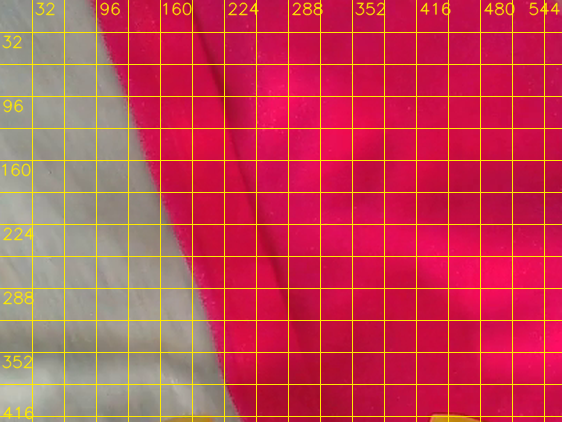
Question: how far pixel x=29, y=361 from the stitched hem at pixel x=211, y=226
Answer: Estimated: 8.4 cm.

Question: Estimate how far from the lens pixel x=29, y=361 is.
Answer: Around 20.6 cm.

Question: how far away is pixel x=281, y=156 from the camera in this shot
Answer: Estimated at 22.0 cm.

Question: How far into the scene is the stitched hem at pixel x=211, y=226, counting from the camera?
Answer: I'd estimate 21.7 cm.

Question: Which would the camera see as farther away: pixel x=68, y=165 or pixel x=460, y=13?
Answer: Pixel x=460, y=13.

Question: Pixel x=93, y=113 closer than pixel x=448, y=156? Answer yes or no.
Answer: yes

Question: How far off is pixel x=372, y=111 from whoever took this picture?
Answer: The depth is 22.7 cm.

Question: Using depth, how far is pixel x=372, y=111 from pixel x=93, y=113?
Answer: Around 10.9 cm.

